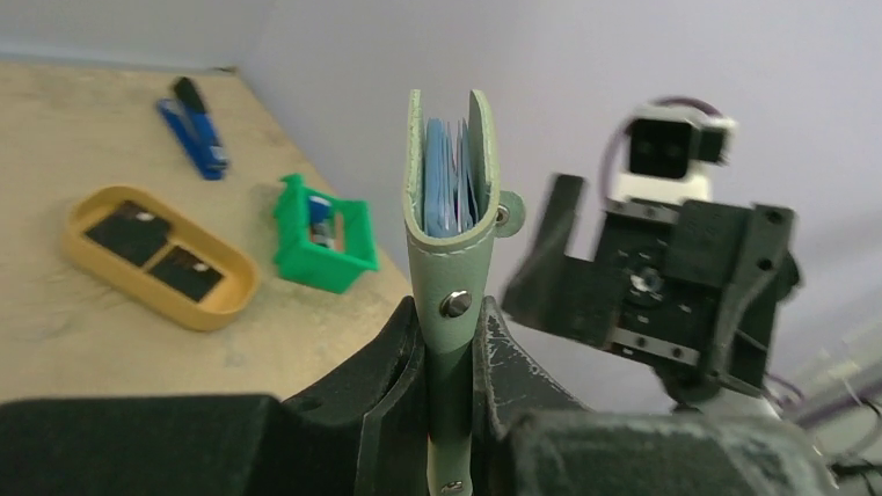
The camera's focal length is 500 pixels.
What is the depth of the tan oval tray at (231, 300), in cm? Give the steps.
Actual span ≈ 11.0 cm
Edges: (134, 299), (184, 216)
Span in pixels = √((184 − 134)² + (299 − 216)²) = 97 px
Depth = focal length × actual span ÷ span in pixels = 500 × 11.0 ÷ 97 = 56.7 cm
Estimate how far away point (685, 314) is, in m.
0.28
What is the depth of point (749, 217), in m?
0.27
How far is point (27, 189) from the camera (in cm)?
50.7
